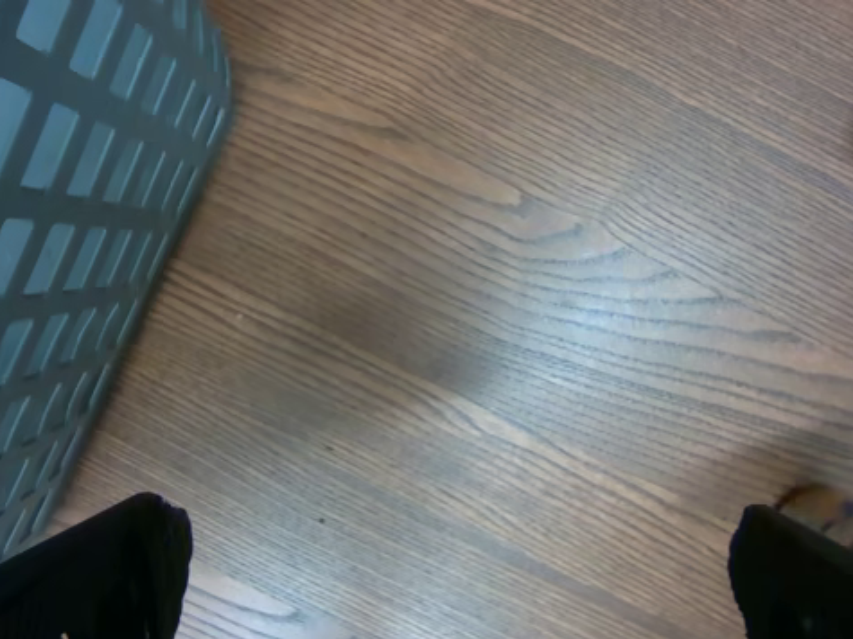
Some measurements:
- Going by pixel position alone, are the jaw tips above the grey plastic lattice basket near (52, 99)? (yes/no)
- No.
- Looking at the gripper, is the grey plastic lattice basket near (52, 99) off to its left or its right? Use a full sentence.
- The lateral correction needed for the grey plastic lattice basket near (52, 99) is to the left.
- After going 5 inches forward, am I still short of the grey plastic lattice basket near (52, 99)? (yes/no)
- no
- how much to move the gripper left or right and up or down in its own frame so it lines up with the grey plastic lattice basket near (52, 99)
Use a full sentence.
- The alignment correction needed for the grey plastic lattice basket near (52, 99) in the end effector's frame is 4.5 inches left and 2.3 inches up.
